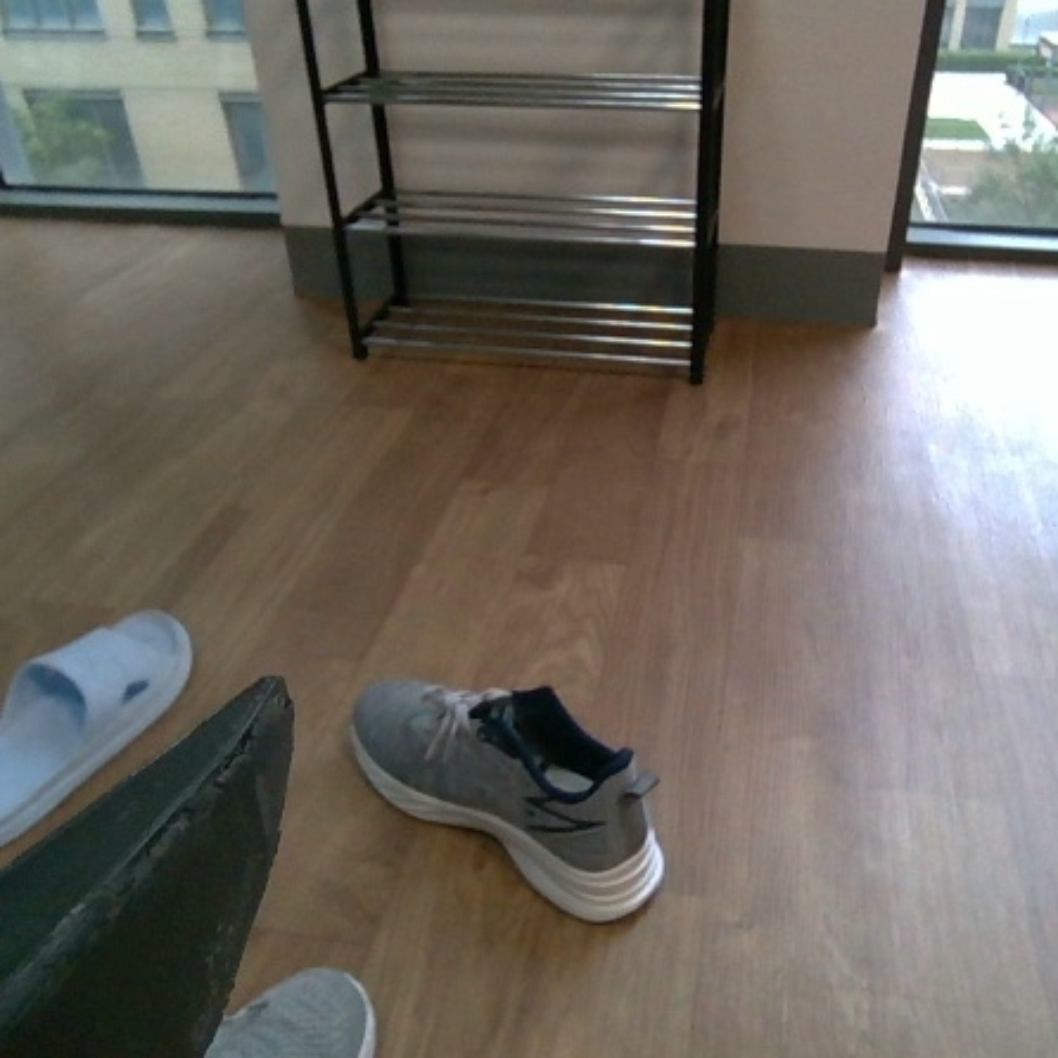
teleop here, will the sneaker at pixel 499,762 fit between the pads at 6 cm open? Reply YES or NO. NO.
What is the real-world size of the sneaker at pixel 499,762 at its longest? Roughly is fine. Use a full sentence. Measured along its longest side, the sneaker at pixel 499,762 is about 25 cm.
Range to the rack at pixel 404,221? Roughly is fine. Use a full sentence. The distance between the camera and the rack at pixel 404,221 comes out to 145 cm.
How far is the sneaker at pixel 499,762 from where the picture was taken? Roughly is fine. Use a full sentence. The camera sees the sneaker at pixel 499,762 at a depth of 63 cm.
